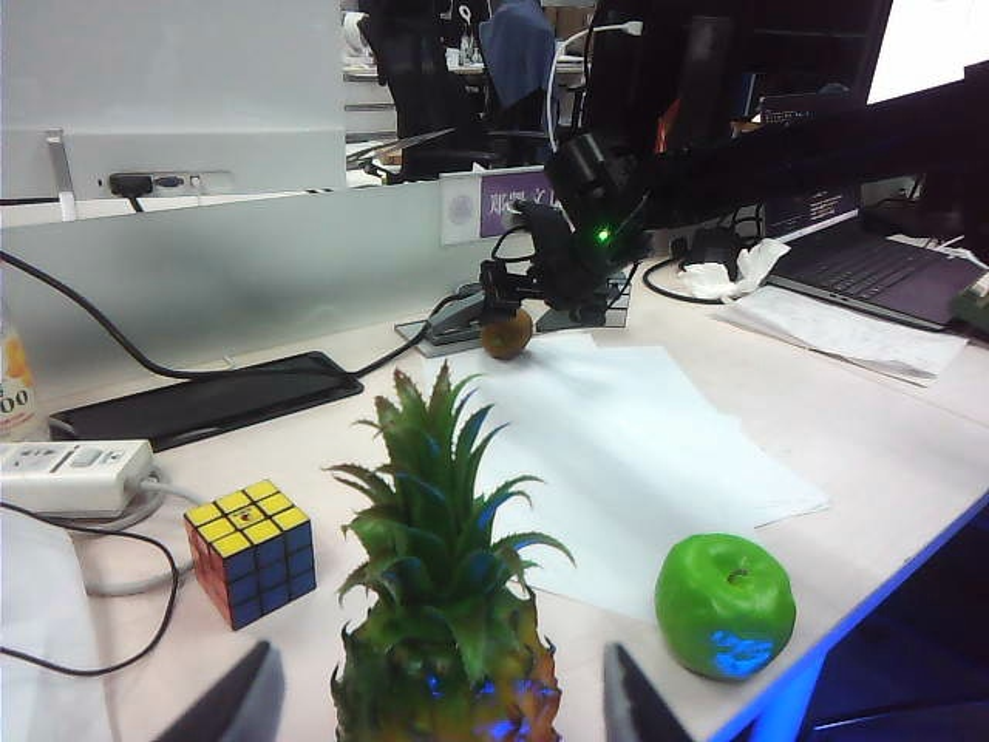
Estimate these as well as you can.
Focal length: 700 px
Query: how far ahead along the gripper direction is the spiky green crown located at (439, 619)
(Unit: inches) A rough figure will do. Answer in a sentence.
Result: Looking down the gripper's axis, the fingertips are behind the spiky green crown located at (439, 619) by 5 inches.
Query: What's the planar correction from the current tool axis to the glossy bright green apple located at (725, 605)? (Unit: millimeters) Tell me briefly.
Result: Go 129 millimeters to the right and 226 millimeters down.
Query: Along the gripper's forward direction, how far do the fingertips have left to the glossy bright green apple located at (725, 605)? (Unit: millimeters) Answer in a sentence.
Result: The along-axis distance from the fingertips to the glossy bright green apple located at (725, 605) works out to 219 millimeters.
